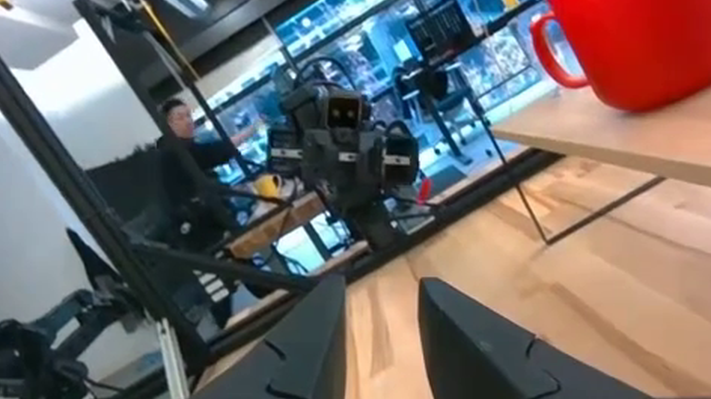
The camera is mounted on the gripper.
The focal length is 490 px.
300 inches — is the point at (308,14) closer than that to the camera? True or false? true
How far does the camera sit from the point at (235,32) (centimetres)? It's roughly 482.6 centimetres from the lens.
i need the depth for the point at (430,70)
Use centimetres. 448.2 centimetres, roughly.
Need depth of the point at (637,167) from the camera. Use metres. Close to 0.268 metres.
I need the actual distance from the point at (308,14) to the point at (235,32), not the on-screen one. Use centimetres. Straight line: 73.1 centimetres.
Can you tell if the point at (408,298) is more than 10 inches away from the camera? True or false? true
